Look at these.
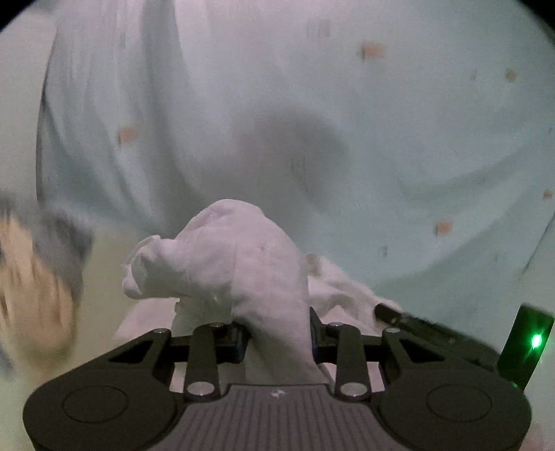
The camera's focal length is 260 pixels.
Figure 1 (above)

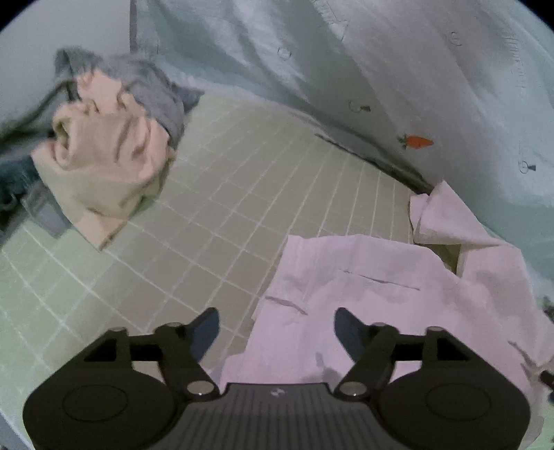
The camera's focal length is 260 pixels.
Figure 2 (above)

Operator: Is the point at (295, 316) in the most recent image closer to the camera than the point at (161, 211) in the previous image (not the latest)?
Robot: Yep.
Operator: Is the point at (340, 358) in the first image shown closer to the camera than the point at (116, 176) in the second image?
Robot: Yep.
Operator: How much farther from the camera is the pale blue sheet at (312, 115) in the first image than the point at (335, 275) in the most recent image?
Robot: 17.8 cm.
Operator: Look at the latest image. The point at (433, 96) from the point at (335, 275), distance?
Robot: Approx. 37.3 cm.
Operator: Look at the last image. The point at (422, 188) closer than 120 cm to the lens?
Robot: Yep.
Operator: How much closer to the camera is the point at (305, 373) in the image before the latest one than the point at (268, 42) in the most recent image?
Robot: 29.2 cm.
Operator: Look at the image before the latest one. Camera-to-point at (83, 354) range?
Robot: Approx. 30.8 cm.
